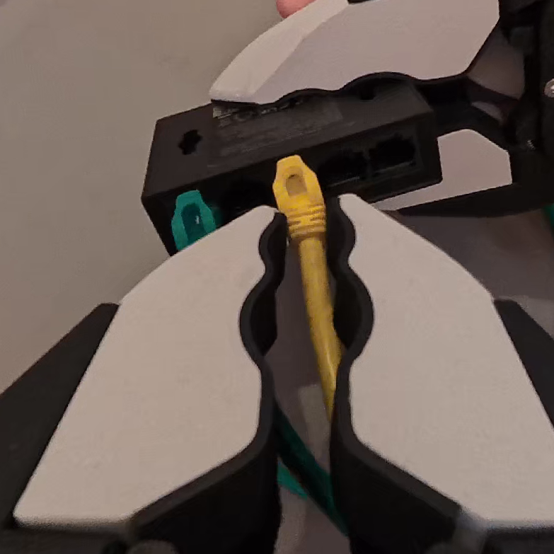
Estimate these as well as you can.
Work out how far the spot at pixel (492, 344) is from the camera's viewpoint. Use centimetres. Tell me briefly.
The camera is separated from the spot at pixel (492, 344) by 8.5 centimetres.

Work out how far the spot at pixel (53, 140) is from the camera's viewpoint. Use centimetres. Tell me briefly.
The camera is separated from the spot at pixel (53, 140) by 29.1 centimetres.

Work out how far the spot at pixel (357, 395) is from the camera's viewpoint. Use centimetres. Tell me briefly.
The camera is separated from the spot at pixel (357, 395) by 7.8 centimetres.

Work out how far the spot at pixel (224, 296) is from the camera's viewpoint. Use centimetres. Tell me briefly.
The camera is separated from the spot at pixel (224, 296) by 9.6 centimetres.

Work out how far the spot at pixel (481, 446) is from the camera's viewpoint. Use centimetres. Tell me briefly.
The camera is separated from the spot at pixel (481, 446) by 7.1 centimetres.

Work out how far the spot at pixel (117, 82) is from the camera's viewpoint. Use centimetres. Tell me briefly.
The camera is separated from the spot at pixel (117, 82) by 29.5 centimetres.

